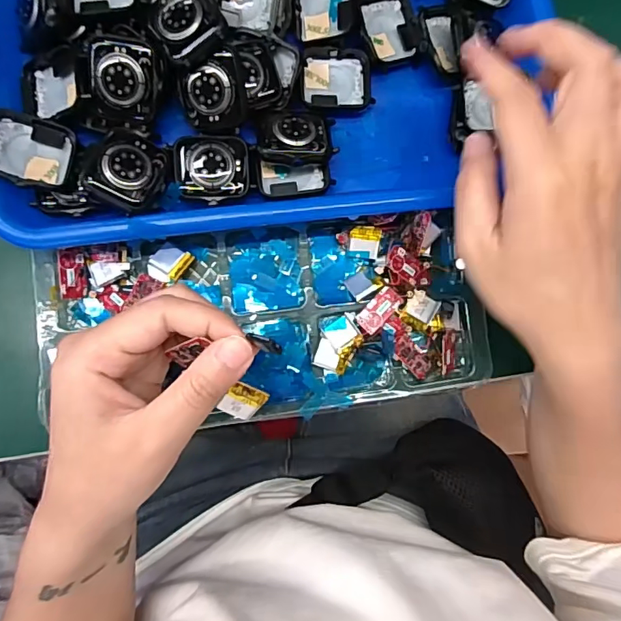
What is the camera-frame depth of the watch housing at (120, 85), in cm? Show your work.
Edges: (125, 37), (125, 123)
True span across the view ≈ 4.5 cm
Apparent span = 123 − 37 = 86 px
Focal length ≈ 480 px
Distance from the camera = focal length × true span ÷ apparent span = 480 × 4.5 ÷ 86 = 25.1 cm
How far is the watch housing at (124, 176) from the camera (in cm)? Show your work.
Edges: (81, 171), (167, 171)
True span across the view ≈ 4.6 cm
Apparent span = 167 − 81 = 86 px
Distance from the camera = focal length × true span ÷ apparent span = 480 × 4.6 ÷ 86 = 25.7 cm
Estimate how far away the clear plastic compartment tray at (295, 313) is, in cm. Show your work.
Edges: (35, 339), (481, 304)
True span across the view ≈ 26.0 cm
Apparent span = √((481 − 35)² + (339 − 304)²) = 447 px
Distance from the camera = focal length × true span ÷ apparent span = 480 × 26.0 ÷ 447 = 27.9 cm
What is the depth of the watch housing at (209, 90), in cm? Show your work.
Edges: (220, 48), (220, 133)
True span across the view ≈ 4.5 cm
Apparent span = 133 − 48 = 85 px
Distance from the camera = focal length × true span ÷ apparent span = 480 × 4.5 ÷ 85 = 25.4 cm
